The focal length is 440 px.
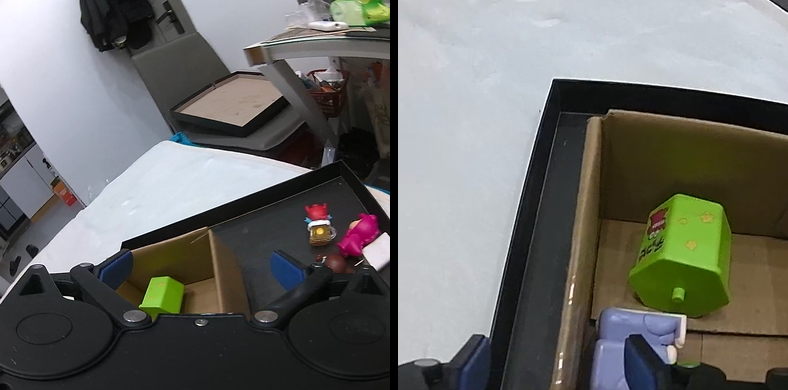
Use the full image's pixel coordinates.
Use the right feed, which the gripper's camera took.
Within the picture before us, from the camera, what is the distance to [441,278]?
10.78 inches

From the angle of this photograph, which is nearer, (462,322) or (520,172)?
(462,322)

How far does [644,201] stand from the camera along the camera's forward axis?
26.3 cm

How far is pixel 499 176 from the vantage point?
1.057 ft

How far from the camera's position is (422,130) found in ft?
1.155

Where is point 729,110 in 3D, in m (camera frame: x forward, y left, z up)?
(0.325, -0.107, 0.067)

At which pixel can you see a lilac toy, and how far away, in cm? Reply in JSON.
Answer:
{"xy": [612, 348], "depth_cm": 19.5}

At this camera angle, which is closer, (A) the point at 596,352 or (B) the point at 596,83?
(A) the point at 596,352

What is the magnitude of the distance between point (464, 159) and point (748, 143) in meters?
0.216

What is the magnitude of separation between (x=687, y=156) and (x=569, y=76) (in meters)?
0.194

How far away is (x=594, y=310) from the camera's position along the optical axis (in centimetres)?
24.6

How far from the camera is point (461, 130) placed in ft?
1.150

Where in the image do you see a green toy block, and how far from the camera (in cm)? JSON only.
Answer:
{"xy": [682, 261], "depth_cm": 21.2}

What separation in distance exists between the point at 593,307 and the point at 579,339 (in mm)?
67

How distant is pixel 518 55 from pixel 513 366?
29.2 cm

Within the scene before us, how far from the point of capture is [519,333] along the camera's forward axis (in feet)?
0.813

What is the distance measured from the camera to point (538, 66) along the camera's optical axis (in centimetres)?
39.5

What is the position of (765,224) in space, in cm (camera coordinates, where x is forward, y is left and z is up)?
(26.5, -11.1, -1.7)

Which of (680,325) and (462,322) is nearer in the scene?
(680,325)
